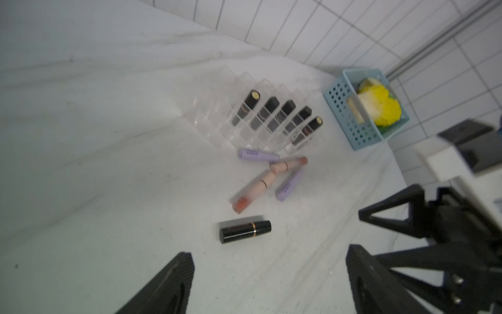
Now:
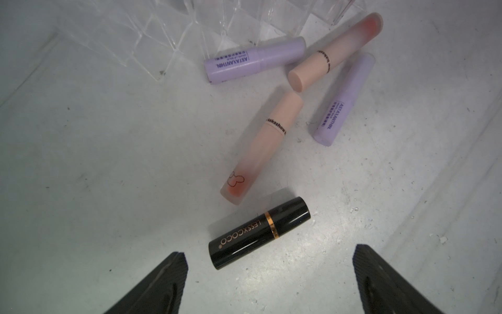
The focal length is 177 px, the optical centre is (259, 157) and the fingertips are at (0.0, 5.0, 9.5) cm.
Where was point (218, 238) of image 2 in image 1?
[226, 227]
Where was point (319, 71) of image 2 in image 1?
[283, 169]
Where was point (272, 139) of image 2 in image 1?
[261, 188]
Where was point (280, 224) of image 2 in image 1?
[258, 229]
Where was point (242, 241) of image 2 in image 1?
[239, 231]
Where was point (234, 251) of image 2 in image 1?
[235, 235]
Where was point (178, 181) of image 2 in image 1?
[213, 194]
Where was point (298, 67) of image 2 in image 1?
[275, 164]
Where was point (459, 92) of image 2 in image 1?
[337, 199]
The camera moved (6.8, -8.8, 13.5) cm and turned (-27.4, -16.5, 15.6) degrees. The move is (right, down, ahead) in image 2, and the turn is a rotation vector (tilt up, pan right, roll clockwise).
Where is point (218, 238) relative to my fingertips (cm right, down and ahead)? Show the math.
In image 1: (226, 227)
Lens distortion: small
Corrected for the turn = (226, 227) rotated by (27.4, 16.5, -15.6) degrees = (286, 138)
Shift in y = 138 - 238 = -100 px
Pixels from centre = 138 - 157 = -19 px
Depth = (focal length · move down - pixels from centre · move ahead) / shift = (177 · (-8.8) - (-19) · 13.5) / (-100) = (-1557.6 - (-256.5)) / (-100) = -1301.1 / (-100) = 13.0 cm
Right of the camera ≈ -3.1 cm
Down from the camera ≈ 5.6 cm
From the fingertips = (right, down, depth) - fingertips = (-3.1, 5.6, 13.0) - (0.0, 5.0, 9.5) = (-3.1, 0.6, 3.5) cm
Is that point where the fingertips would close? no
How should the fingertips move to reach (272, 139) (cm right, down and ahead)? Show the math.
In image 1: (261, 188)
Lens distortion: small, but non-square pixels can throw off triangulation
Estimated depth ≈ 13.0 cm
Right of the camera = (x - centre x) · depth / focal length = (272 - 259) · 13.0 / 177 = 1.0 cm
Down from the camera = (y - centre y) · depth / focal length = (139 - 157) · 13.0 / 177 = -1.3 cm
From the fingertips = (right, down, depth) - fingertips = (1.0, -1.3, 13.0) - (0.0, 5.0, 9.5) = (1.0, -6.3, 3.5) cm
Is that point where the fingertips would close? no
